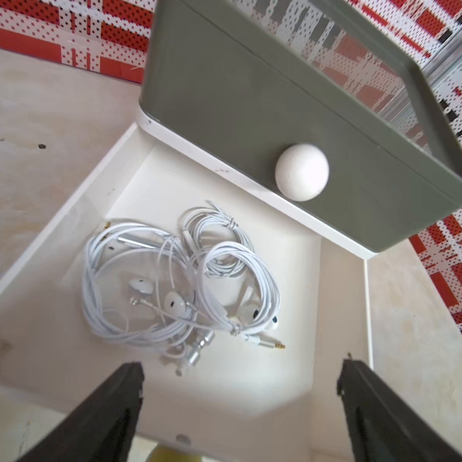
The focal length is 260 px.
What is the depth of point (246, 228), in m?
0.232
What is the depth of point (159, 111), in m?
0.148
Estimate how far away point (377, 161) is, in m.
0.141
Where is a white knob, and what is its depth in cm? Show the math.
Position in the image: (302, 167)
Edge pixels: (275, 172), (328, 172)
Size in the image = 328 - 275 = 53 px
True size ~ 2.8 cm
Distance = focal length * true size / size in the image = 260 * 2.8 / 53 = 13.7 cm
